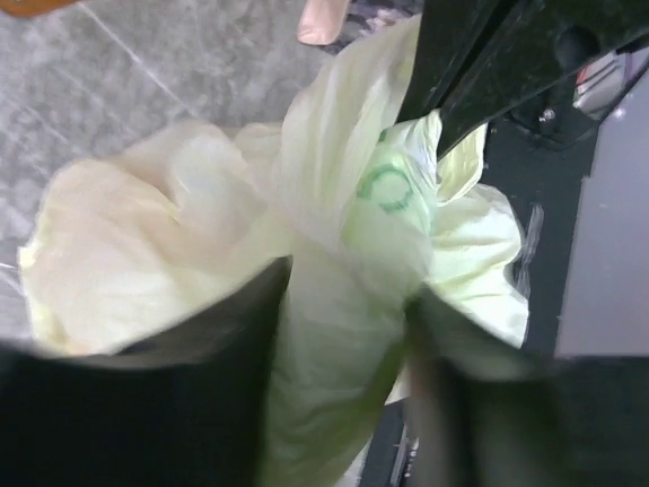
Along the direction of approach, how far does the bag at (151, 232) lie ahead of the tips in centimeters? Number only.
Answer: 3.1
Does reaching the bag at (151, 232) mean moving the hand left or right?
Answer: left
